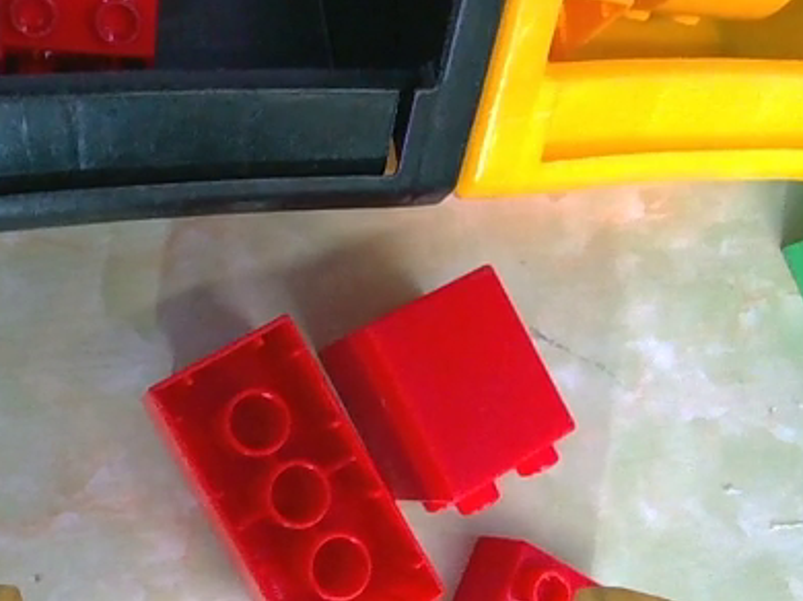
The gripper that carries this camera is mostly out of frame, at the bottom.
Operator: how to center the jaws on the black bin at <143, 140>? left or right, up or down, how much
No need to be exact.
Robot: Left by 3 centimetres, then up by 3 centimetres
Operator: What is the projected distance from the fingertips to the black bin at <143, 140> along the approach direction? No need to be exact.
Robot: 7 centimetres
